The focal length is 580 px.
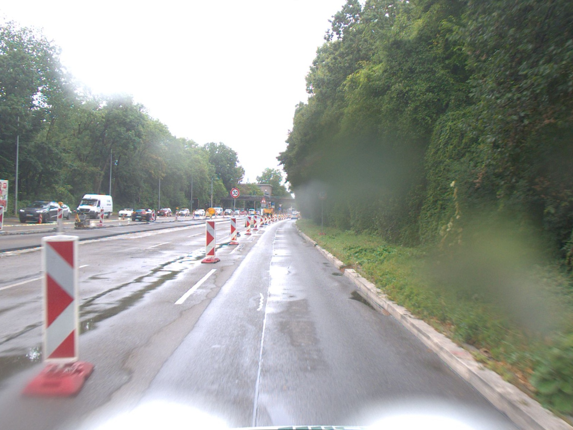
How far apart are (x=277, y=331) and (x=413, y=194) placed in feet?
44.8

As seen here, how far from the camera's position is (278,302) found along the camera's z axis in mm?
10078

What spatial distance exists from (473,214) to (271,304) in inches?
321

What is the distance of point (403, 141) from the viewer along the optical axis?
20.3 metres

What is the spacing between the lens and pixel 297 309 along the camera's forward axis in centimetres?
929

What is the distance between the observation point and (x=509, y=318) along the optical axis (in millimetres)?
7282

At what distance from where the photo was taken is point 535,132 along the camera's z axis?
36.2 feet

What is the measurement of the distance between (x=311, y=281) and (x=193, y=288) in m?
2.90

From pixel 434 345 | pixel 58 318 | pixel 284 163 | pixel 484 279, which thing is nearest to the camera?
pixel 58 318

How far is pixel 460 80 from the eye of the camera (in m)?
21.0

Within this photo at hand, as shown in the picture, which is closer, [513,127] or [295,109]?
[513,127]

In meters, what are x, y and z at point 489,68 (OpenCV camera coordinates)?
(4.51, -3.10, 12.75)

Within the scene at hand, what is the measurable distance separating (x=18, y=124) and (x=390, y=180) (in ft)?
126

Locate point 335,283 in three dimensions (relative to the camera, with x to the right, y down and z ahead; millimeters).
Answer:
(1104, 1467, 12935)

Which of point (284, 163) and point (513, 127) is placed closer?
point (513, 127)

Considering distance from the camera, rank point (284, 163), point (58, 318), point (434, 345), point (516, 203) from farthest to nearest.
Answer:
point (284, 163)
point (516, 203)
point (434, 345)
point (58, 318)

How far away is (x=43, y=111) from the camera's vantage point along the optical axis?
5512cm

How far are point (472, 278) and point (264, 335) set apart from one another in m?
5.12

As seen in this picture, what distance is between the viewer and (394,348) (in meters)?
6.69

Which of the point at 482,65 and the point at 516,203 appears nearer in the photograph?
the point at 482,65

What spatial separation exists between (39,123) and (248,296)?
50231 millimetres

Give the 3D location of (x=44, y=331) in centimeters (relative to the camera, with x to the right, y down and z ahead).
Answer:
(-208, 95, 501)

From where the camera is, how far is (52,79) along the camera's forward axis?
174ft
